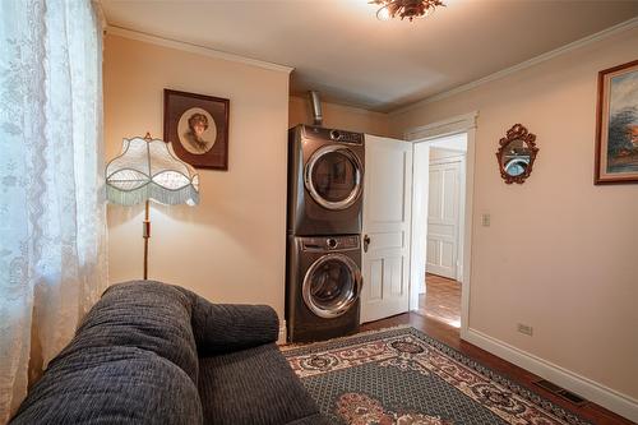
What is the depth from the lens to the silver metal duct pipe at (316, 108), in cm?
323.7
